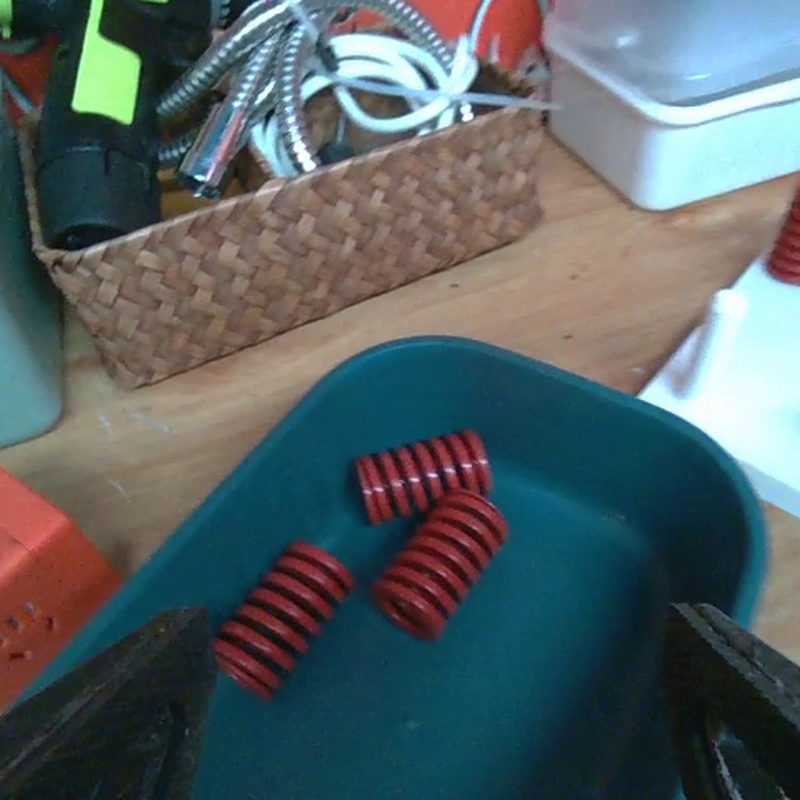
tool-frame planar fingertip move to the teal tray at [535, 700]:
0.04 m to the right, 0.12 m down.
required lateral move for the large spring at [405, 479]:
Left.
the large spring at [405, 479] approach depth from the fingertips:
0.15 m.
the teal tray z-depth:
0.23 m.
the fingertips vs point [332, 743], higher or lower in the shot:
Higher.
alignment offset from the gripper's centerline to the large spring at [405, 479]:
0.01 m to the left, 0.07 m down.
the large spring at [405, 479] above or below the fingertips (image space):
Above.
